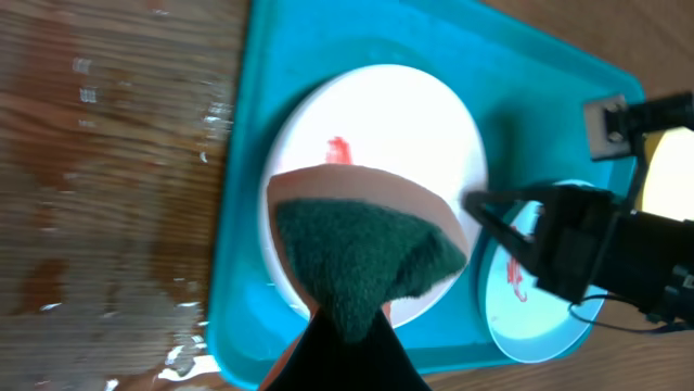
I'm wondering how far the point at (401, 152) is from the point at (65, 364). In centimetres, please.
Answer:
~25.8 cm
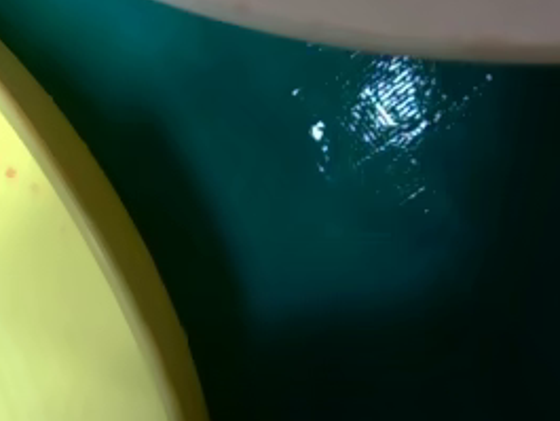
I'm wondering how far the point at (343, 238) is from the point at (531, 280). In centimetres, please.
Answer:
~2.2 cm
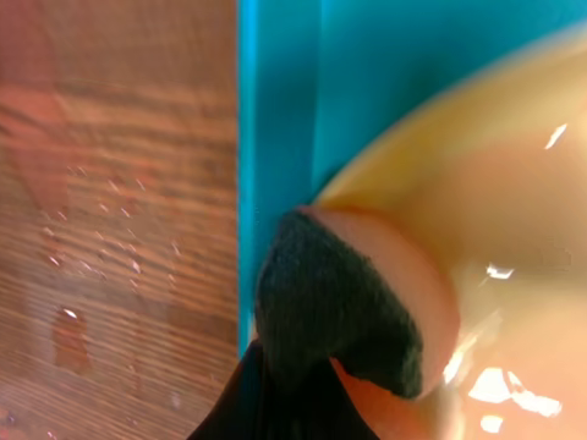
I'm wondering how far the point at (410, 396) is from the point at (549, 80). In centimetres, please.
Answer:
~8.2 cm
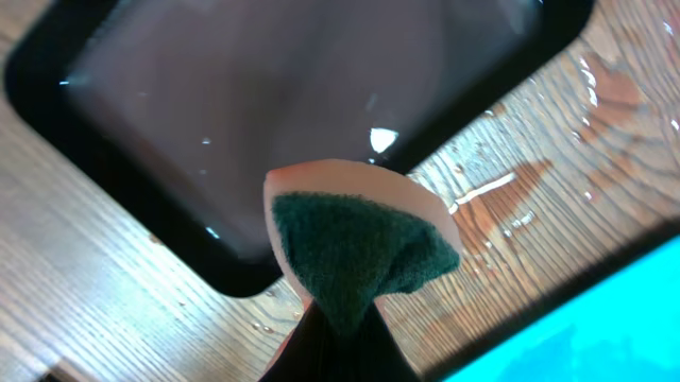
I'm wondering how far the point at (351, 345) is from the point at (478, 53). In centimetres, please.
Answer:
~19.8 cm
